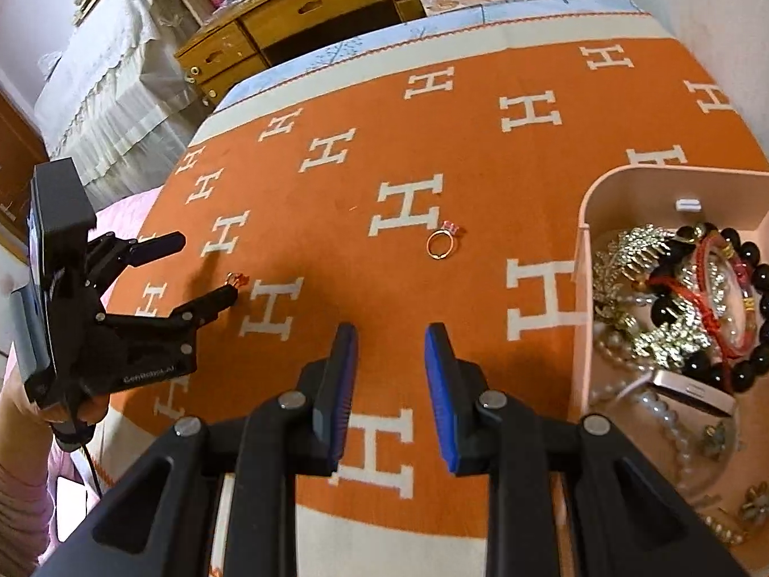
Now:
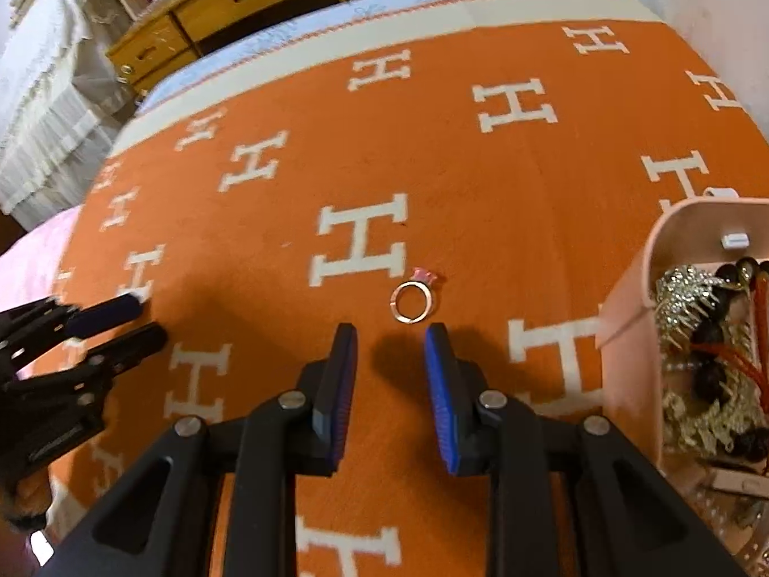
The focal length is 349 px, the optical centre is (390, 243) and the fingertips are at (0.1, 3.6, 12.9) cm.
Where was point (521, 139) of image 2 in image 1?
[532, 137]
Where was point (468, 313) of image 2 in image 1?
[479, 253]
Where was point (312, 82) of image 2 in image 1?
[375, 90]
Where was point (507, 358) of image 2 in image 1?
[504, 284]
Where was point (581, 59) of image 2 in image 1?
[591, 74]
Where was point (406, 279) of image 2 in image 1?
[438, 229]
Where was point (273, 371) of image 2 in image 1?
[335, 294]
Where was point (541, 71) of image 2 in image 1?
[555, 84]
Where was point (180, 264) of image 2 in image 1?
[264, 224]
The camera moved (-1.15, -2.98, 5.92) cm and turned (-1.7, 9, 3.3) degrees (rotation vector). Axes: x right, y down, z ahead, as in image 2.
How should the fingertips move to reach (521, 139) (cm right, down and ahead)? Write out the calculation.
Match in image 1: (532, 137)
Lens distortion: too large to triangulate
Depth ~ 16.9 cm
Right of the camera ~ 6.9 cm
Down from the camera ~ -5.4 cm
Offset = (right, down, depth) - fingertips = (6.9, -5.4, 16.9) - (0.1, 3.6, 12.9) = (6.8, -9.0, 4.0) cm
Would the fingertips close on that exact spot? no
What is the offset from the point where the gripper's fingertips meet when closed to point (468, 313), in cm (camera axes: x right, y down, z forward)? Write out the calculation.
Match in image 1: (479, 253)
Lens distortion: small
Corrected for the turn = (479, 253) rotated by (1.7, -9, -3.3) degrees = (423, 239)
Parallax in y = 239 - 313 = -74 px
Pixels from centre = 239 - 243 = -4 px
Depth = (focal length * move down - pixels from centre * move ahead) / parallax = (349 * (-2.98) - (-4) * 5.92) / (-74) = (-1040.02 - (-23.68)) / (-74) = -1016.34 / (-74) = 13.7 cm
Right of the camera ~ 3.2 cm
Down from the camera ~ 2.9 cm
Offset = (right, down, depth) - fingertips = (3.2, 2.9, 13.7) - (0.1, 3.6, 12.9) = (3.1, -0.7, 0.8) cm
Would the fingertips close on that exact spot? maybe
